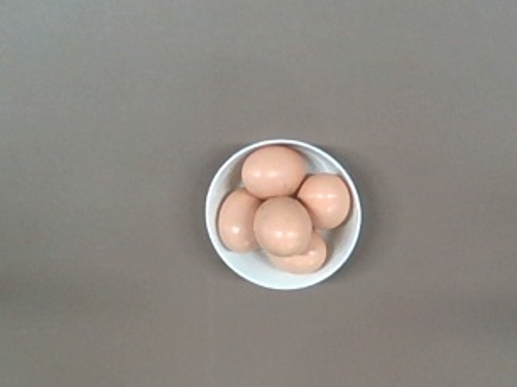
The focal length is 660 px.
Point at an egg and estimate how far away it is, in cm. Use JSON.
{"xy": [276, 171], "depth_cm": 48.6}
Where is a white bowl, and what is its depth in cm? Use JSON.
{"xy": [252, 266], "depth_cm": 52.1}
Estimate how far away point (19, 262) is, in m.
0.576
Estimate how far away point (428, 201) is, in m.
0.540
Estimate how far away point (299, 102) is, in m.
0.519
